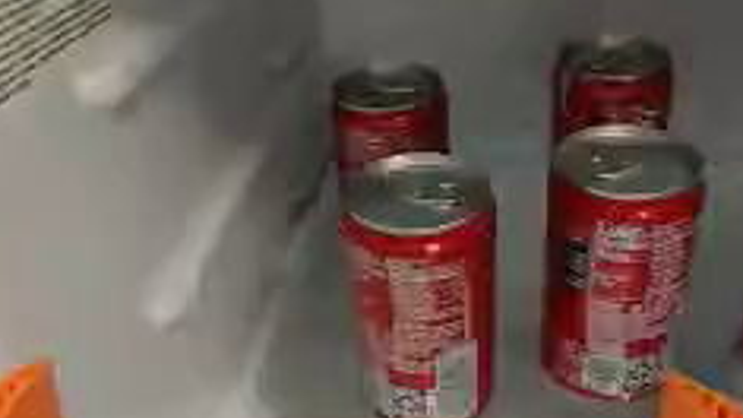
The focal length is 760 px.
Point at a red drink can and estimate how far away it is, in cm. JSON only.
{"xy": [390, 109], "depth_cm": 34.2}
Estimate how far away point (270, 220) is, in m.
0.388
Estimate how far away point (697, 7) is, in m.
0.451
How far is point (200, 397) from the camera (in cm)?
30.8
